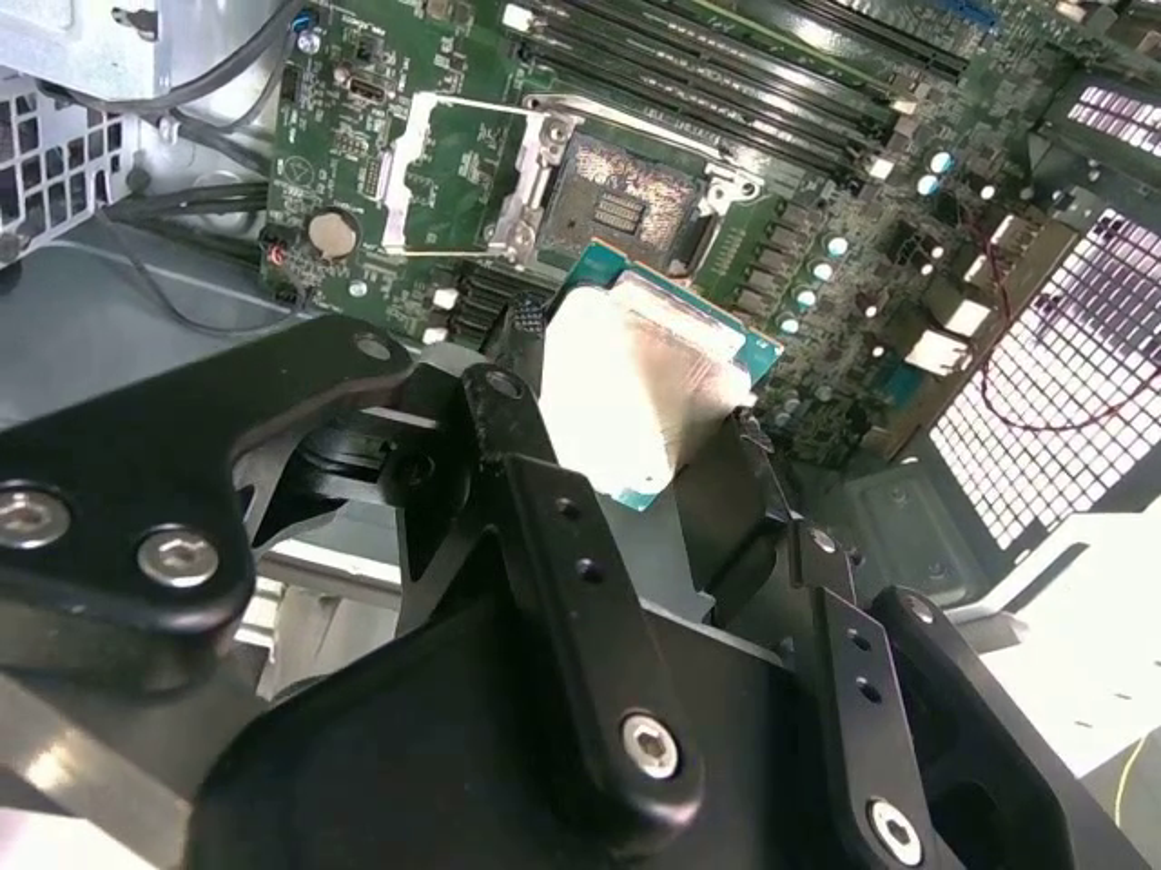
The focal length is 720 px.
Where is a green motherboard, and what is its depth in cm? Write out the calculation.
Pixel: (808, 162)
Endpoints: (267, 233), (1033, 233)
Size in pixels = 1033 − 267 = 766 px
Actual size ≈ 31.8 cm
Depth = focal length × actual size / size in pixels = 720 × 31.8 / 766 = 29.9 cm
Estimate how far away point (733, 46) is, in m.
0.266
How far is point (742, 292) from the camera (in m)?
0.320
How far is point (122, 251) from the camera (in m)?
0.315
